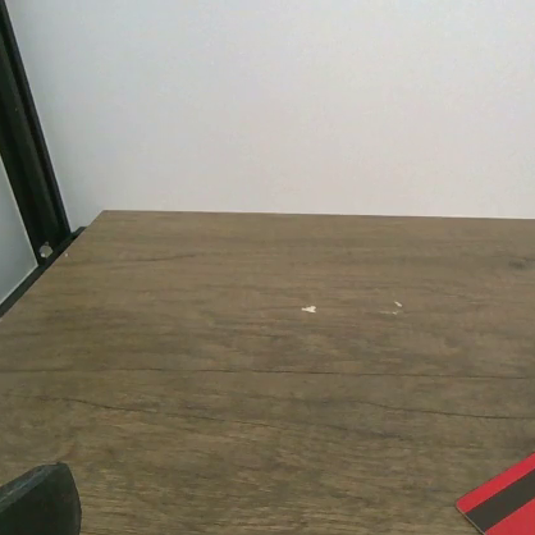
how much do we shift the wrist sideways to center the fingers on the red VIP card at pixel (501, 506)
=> 86mm right
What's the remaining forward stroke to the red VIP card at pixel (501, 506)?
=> 93mm
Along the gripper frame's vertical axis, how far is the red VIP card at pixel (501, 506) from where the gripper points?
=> 101mm down
